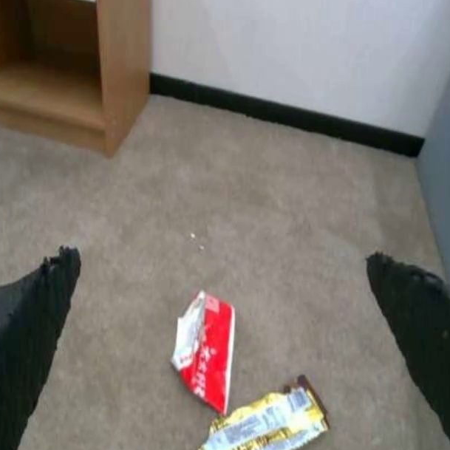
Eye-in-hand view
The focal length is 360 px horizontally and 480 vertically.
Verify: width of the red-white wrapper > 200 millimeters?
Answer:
No
